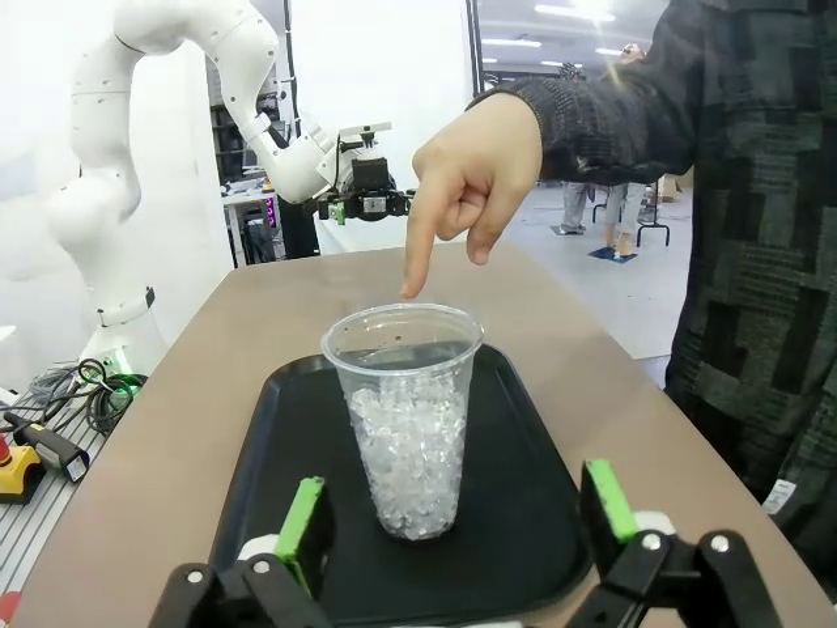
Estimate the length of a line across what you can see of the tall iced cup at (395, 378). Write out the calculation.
Real span ≈ 14.3 cm
Opposite edges: (376, 513), (407, 303)
Span in the image = sqrt((407 - 376)^2 + (513 - 303)^2) = 212 px
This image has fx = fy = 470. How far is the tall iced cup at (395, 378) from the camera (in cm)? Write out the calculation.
Depth = focal length * real span / span in the image = 470 * 14.3 / 212 = 31.7 cm
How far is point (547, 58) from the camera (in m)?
5.43
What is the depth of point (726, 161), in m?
0.35
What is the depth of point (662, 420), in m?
0.40
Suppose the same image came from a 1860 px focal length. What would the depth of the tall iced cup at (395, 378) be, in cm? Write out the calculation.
Depth = focal length * real span / span in the image = 1860 * 14.3 / 212 = 125.5 cm
